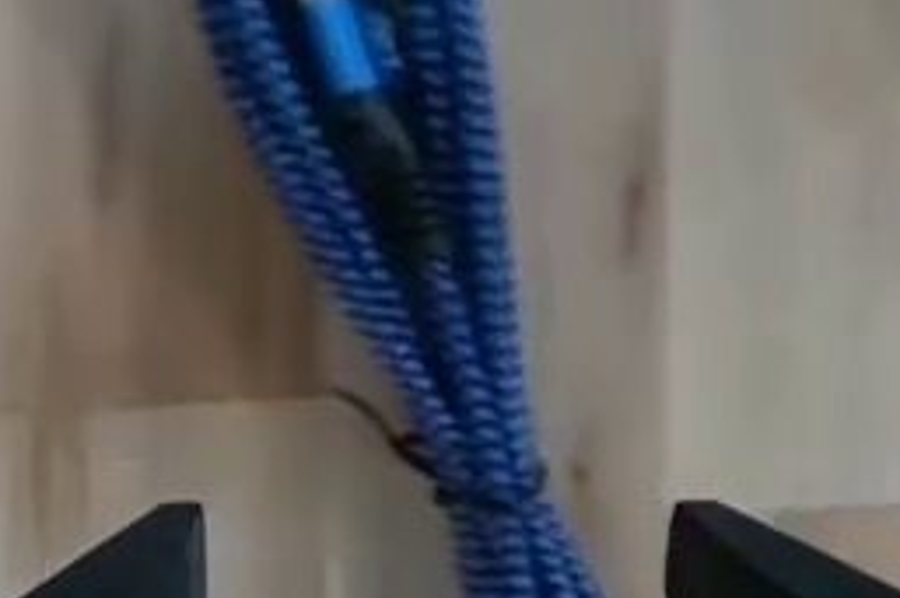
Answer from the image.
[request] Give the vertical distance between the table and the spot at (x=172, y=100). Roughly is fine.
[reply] approx. 0.00 metres
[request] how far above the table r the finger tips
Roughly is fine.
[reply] approx. 0.04 metres
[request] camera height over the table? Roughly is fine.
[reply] approx. 0.14 metres
